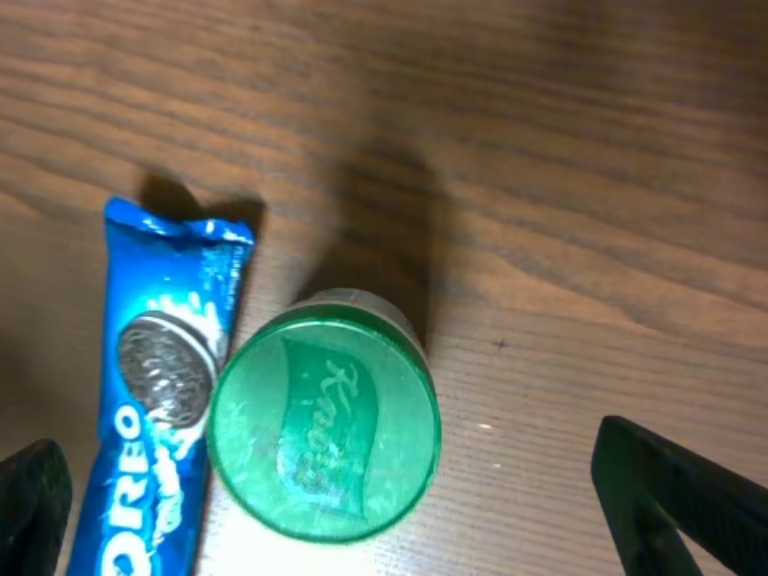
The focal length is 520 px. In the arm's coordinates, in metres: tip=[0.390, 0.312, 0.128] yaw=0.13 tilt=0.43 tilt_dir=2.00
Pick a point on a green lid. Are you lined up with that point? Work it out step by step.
Green lid: at (325, 416)
Spot straight below the gripper: (341, 413)
Gap right in the image ≈ -0.004 m
Gap up in the image ≈ 0.000 m
Image right, in the arm's axes = (cos(yaw), sin(yaw)) = (cos(0.13), sin(0.13)) = (0.992, 0.130)
Image up, in the arm's axes = (-sin(yaw), cos(yaw)) = (-0.130, 0.992)
Move = gap right × image right + gap up × image up = -0.004 × (0.992, 0.130) + 0.000 × (-0.130, 0.992) = (-0.004, -0.001) m
New position = tip + move = (0.390, 0.312) + (-0.004, -0.001) = (0.386, 0.311) m
Length of the move = √((-0.004)² + (-0.001)²) = 0.004 m
Lined up (within 0.02 m)? 0.004 < 0.02, so yes
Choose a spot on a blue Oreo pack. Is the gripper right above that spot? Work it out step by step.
Blue Oreo pack: at (180, 261)
Spot straight below the gripper: (341, 413)
Gap right in the image ≈ -0.069 m
Gap up in the image ≈ 0.043 m
Image right, in the arm's axes = (cos(yaw), sin(yaw)) = (cos(0.13), sin(0.13)) = (0.992, 0.130)
Image up, in the arm's axes = (-sin(yaw), cos(yaw)) = (-0.130, 0.992)
Move = gap right × image right + gap up × image up = -0.069 × (0.992, 0.130) + 0.043 × (-0.130, 0.992) = (-0.074, 0.034) m
New position = tip + move = (0.390, 0.312) + (-0.074, 0.034) = (0.316, 0.346) m
Length of the move = √((-0.074)² + 0.034²) = 0.081 m
Lined up (within 0.02 m)? 0.081 ≥ 0.02, so no
